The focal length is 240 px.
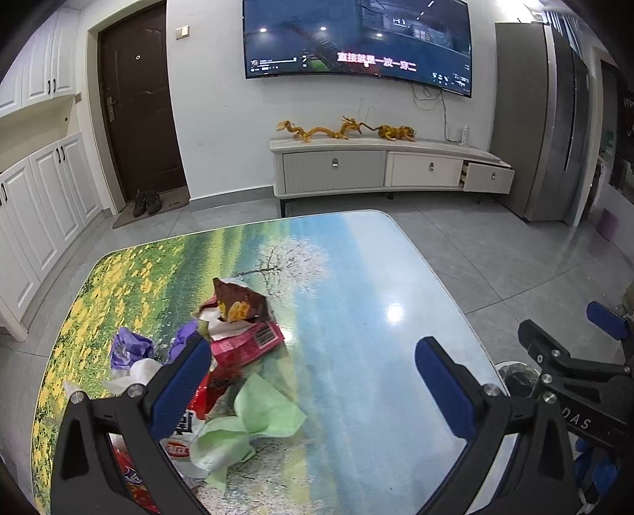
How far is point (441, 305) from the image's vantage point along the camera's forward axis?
0.254 m

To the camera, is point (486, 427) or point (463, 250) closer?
point (486, 427)

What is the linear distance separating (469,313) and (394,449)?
839 mm

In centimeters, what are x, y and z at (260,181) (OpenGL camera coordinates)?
(-34.9, 56.4, -150.8)

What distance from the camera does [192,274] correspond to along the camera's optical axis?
1.023 feet

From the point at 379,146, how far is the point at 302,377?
51.82 inches

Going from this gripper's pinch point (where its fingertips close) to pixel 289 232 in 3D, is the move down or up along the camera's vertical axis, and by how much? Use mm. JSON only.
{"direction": "up", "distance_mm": 88}

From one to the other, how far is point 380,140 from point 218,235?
1.276 m

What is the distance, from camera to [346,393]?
18.6 cm

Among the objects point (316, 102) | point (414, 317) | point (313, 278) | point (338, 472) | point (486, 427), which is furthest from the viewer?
point (316, 102)

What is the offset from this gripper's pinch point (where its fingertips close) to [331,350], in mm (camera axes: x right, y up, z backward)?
(17, -44, -90)

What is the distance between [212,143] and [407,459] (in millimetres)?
1626

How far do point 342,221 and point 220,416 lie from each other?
332 mm

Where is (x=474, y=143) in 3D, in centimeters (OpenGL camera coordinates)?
(133.8, 102.6, -150.3)

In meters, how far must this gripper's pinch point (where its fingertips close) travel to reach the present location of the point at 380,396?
0.108

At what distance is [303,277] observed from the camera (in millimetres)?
299

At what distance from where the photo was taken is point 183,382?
76mm

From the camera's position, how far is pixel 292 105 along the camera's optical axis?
1.213 m

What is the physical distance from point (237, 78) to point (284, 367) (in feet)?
4.942

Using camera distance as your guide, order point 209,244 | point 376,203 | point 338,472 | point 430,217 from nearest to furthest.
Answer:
point 338,472, point 209,244, point 430,217, point 376,203

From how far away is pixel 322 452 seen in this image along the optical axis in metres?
0.146

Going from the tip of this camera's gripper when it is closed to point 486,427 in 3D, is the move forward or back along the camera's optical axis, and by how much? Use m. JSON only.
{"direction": "back", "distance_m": 0.086}

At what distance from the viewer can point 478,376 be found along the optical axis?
7.10 inches

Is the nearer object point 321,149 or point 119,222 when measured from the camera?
point 321,149

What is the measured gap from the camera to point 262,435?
0.133 meters

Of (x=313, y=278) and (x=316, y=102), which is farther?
(x=316, y=102)

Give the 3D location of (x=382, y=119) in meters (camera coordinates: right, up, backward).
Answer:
(0.447, 0.970, -1.339)
